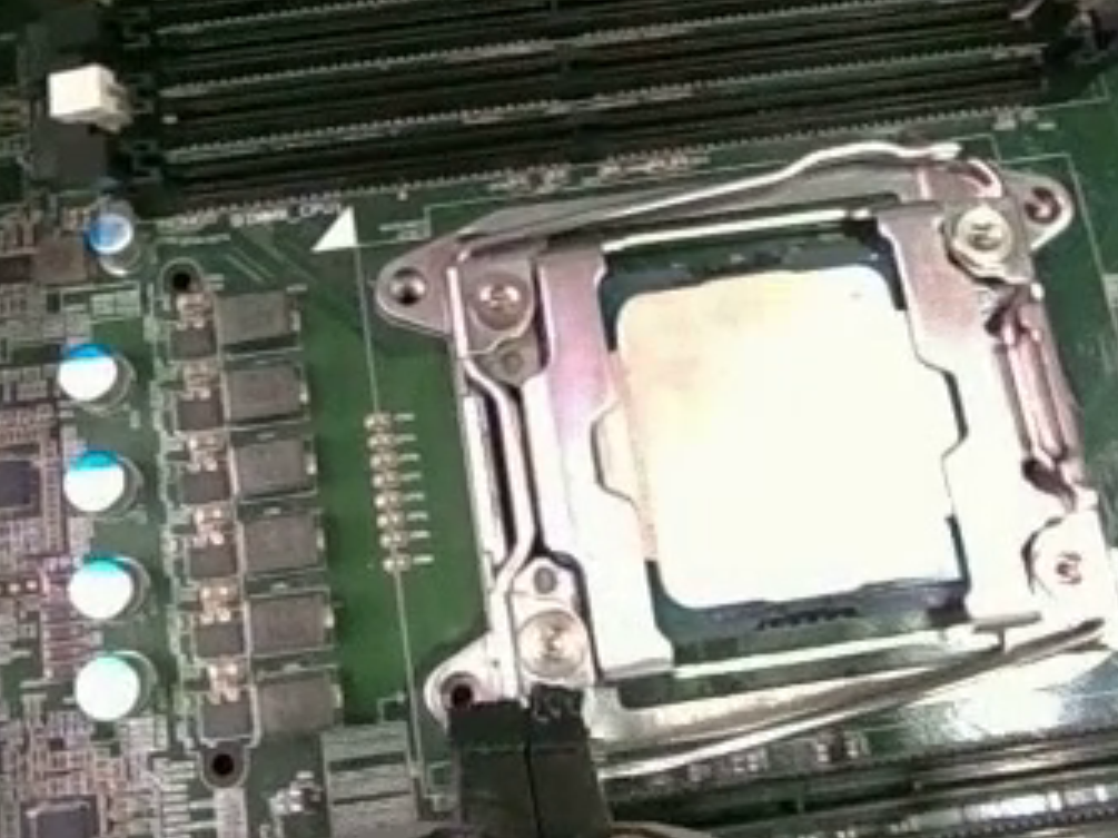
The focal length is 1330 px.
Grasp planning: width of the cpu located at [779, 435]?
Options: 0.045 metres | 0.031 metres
0.045 metres
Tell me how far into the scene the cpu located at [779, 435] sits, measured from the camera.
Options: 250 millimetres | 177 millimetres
177 millimetres
